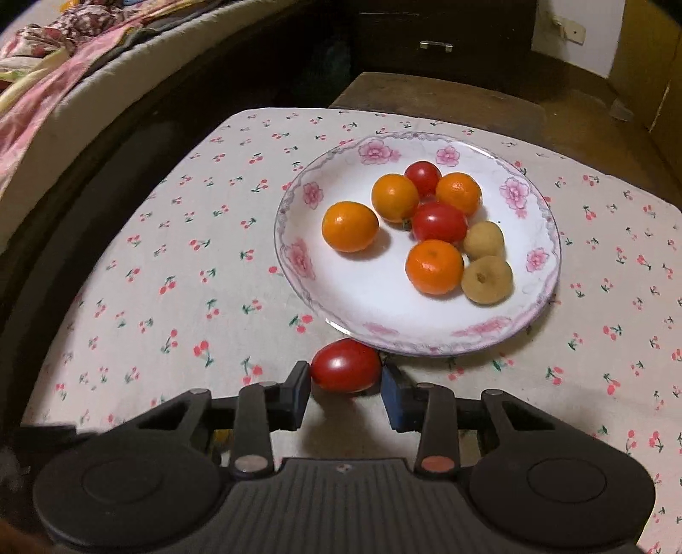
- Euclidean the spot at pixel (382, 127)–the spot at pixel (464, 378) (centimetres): 25
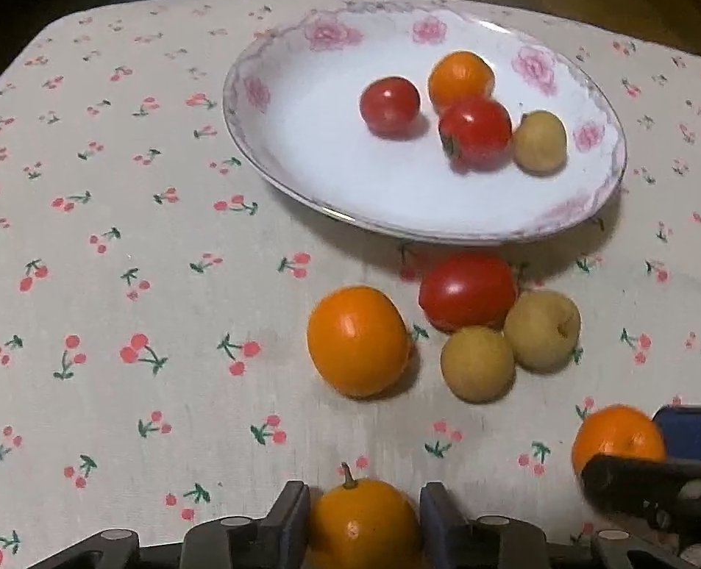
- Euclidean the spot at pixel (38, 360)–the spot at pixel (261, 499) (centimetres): 10
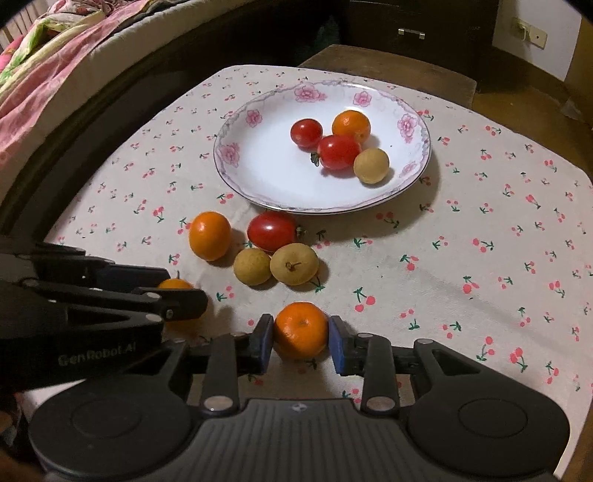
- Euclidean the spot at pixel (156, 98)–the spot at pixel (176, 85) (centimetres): 5
